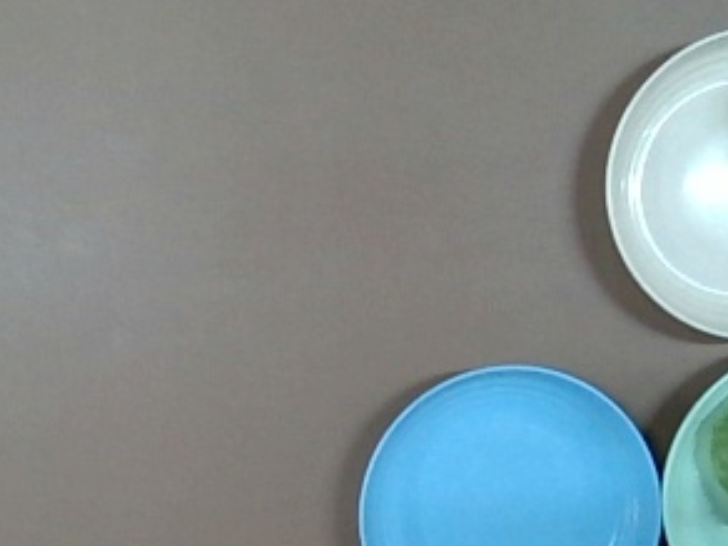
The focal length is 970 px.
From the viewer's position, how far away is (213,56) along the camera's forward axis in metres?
0.644

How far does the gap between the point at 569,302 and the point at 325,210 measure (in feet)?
0.569

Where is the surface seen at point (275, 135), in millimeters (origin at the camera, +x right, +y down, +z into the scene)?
(-60, -89, 646)

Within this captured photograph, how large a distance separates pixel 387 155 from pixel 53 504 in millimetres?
324

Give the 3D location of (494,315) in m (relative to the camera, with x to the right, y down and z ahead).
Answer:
(0.086, 0.029, 0.655)

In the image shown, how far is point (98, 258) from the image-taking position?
63.4cm

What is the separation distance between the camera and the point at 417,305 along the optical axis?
2.136ft

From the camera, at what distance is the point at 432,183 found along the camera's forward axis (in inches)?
25.75

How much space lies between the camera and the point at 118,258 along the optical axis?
0.635 metres

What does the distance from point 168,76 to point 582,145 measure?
27.6 cm

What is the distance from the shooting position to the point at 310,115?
0.648 metres

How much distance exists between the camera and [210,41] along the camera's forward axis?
2.114 ft

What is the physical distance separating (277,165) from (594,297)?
22.8cm

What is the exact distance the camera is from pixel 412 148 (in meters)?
0.654

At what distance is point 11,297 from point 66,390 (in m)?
0.072

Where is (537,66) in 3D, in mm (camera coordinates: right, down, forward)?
(111, -134, 662)

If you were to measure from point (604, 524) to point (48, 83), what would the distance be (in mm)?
470

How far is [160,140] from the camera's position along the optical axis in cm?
64.0
